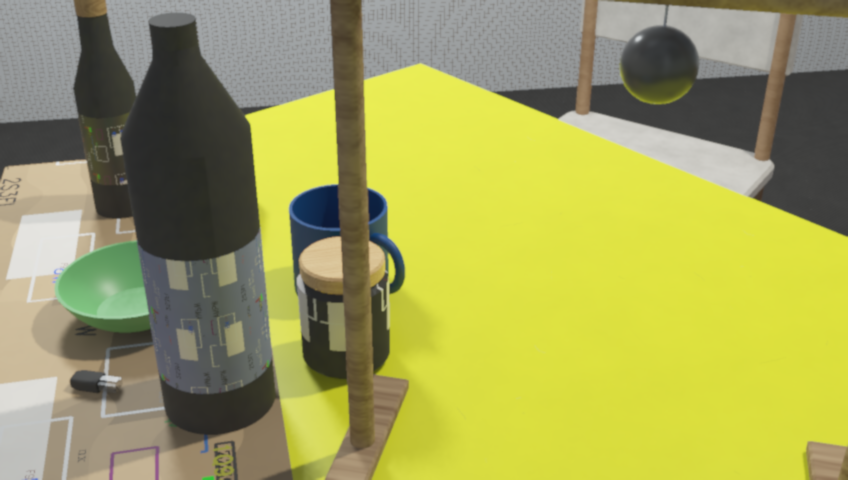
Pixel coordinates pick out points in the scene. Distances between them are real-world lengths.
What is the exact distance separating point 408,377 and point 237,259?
198 millimetres

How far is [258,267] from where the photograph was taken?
2.386 ft

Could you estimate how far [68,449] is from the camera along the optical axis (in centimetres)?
74.9

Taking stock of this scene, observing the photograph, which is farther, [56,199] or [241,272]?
[56,199]

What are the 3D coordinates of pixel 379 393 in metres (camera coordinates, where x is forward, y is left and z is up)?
(0.789, 0.035, -0.121)

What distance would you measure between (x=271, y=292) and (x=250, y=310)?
20.8 cm

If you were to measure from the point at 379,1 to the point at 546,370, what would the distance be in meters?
2.536

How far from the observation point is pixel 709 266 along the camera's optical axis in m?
0.978

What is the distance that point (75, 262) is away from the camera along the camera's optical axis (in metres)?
0.910

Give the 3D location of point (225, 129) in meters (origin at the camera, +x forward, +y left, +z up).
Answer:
(0.661, 0.131, 0.073)

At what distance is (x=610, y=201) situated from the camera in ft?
3.595

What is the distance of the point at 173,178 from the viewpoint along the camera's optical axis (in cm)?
65.4

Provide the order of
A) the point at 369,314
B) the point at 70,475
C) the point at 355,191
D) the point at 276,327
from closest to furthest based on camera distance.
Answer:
the point at 355,191 → the point at 369,314 → the point at 70,475 → the point at 276,327

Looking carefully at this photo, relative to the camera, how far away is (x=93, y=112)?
99.9cm

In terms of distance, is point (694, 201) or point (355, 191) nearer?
point (355, 191)

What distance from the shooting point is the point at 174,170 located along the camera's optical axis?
0.651 meters

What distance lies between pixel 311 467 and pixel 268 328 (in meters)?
0.110
